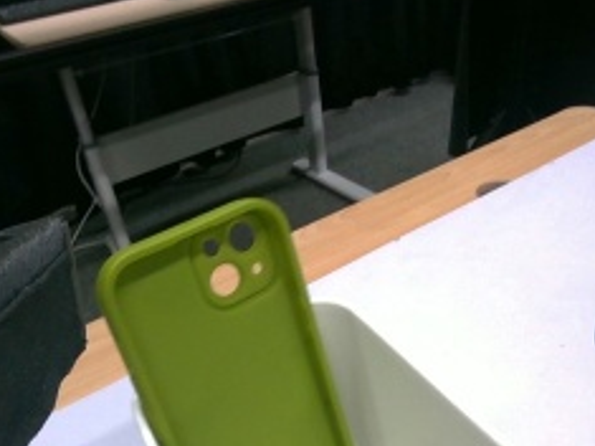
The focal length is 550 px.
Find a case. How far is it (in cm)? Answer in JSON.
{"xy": [201, 295], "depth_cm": 20.6}
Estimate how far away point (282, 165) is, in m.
2.144
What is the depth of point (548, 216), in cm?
45.3
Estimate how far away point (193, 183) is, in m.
2.113
